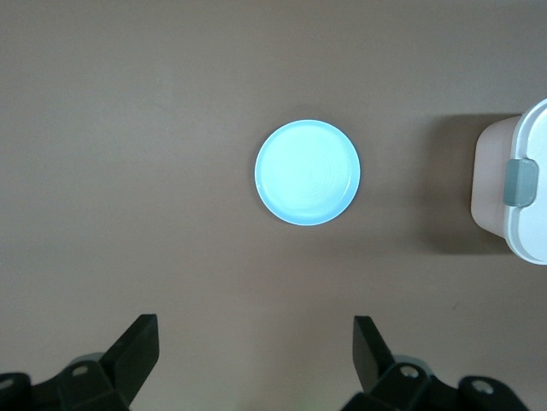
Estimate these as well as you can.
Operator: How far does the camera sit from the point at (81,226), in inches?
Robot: It's roughly 24.3 inches from the lens.
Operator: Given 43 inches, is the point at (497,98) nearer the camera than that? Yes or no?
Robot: yes
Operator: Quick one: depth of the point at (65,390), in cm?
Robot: It's about 9.5 centimeters away.
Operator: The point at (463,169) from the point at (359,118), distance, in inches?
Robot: Roughly 8.4 inches in a straight line.
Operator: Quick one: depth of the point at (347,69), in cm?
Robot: I'd estimate 57.6 centimeters.
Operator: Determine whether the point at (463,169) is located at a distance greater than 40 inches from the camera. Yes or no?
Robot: no
